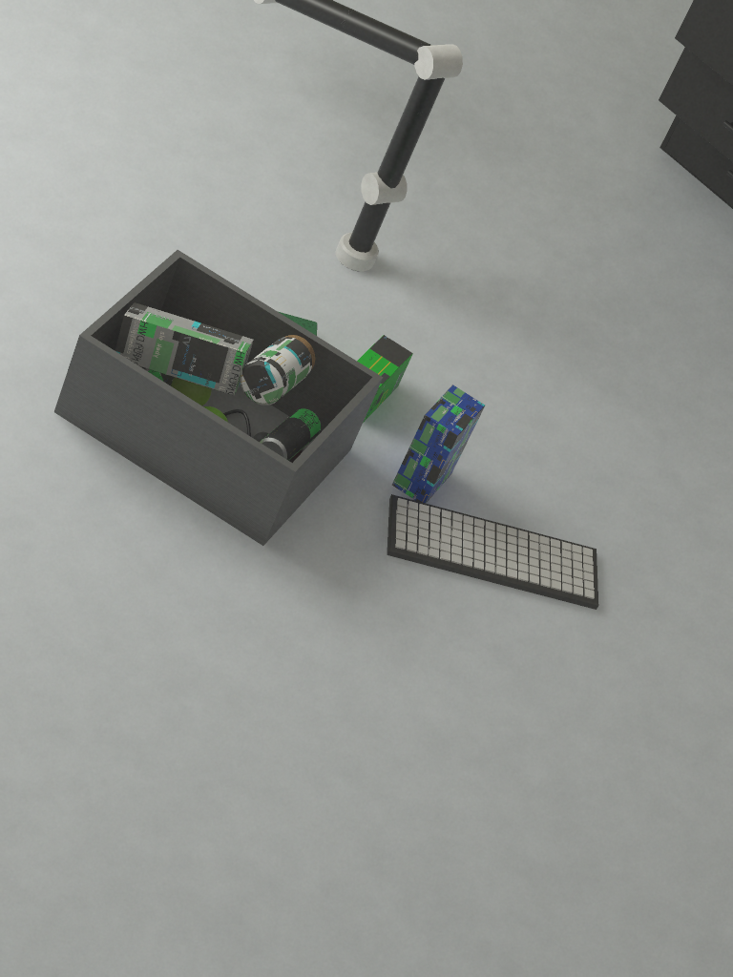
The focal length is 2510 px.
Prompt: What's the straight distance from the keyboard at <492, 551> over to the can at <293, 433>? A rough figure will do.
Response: 0.4 m

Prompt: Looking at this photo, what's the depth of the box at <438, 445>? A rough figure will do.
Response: 4.0 m

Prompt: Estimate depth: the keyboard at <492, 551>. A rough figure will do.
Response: 4.1 m

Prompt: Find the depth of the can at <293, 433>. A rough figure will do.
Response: 4.0 m

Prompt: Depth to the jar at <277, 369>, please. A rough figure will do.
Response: 3.9 m

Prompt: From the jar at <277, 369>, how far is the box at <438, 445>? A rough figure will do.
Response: 0.3 m

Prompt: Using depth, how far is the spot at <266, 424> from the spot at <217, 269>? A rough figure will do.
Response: 0.4 m

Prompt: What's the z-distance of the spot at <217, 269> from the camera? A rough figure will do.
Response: 4.4 m

